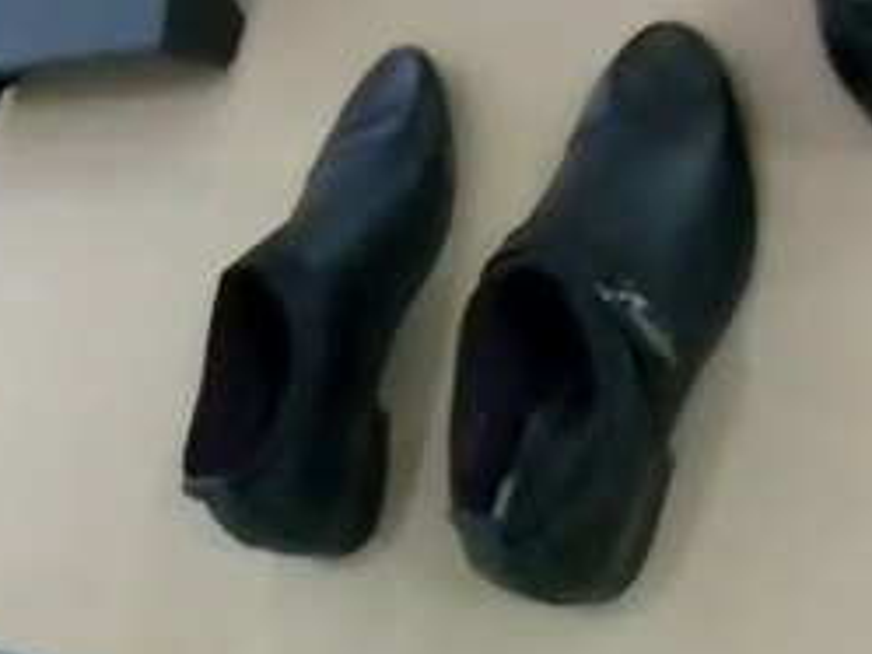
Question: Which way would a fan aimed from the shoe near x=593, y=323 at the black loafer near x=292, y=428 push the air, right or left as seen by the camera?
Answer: left

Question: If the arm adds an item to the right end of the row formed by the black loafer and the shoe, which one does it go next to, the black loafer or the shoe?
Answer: the shoe

